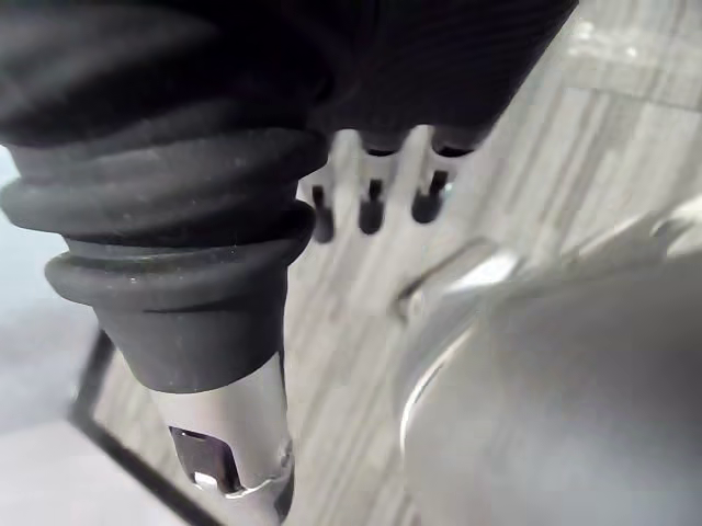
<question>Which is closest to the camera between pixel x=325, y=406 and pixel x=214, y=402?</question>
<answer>pixel x=214, y=402</answer>
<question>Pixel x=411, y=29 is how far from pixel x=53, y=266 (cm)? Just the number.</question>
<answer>7.6</answer>
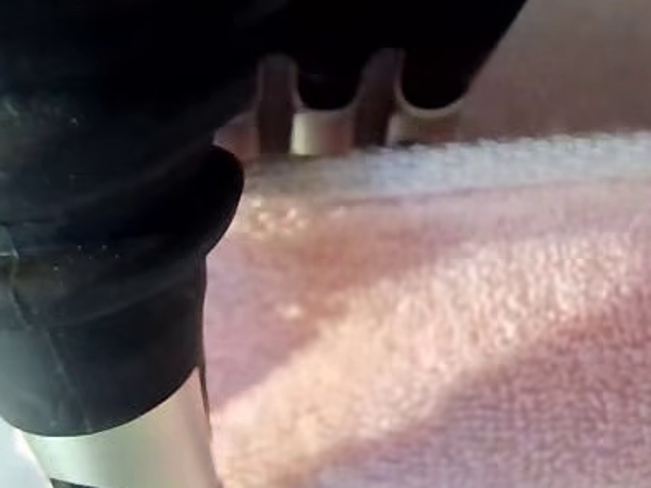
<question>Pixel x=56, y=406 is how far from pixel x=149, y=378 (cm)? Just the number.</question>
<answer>1.2</answer>
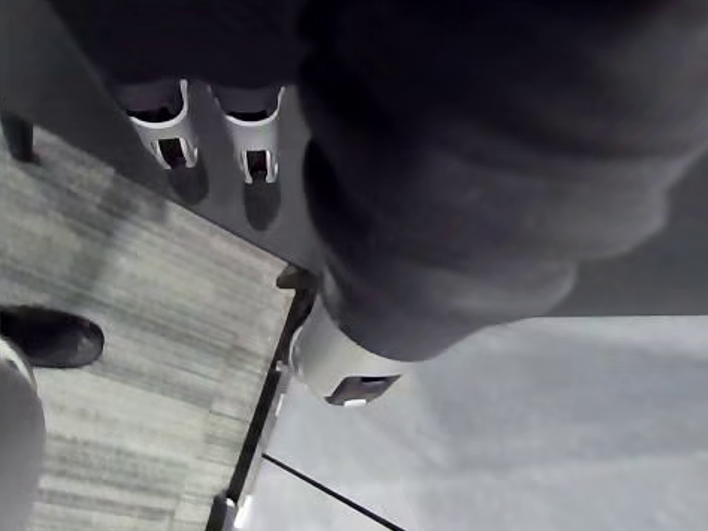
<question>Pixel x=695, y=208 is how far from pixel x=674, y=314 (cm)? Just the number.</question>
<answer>11.8</answer>
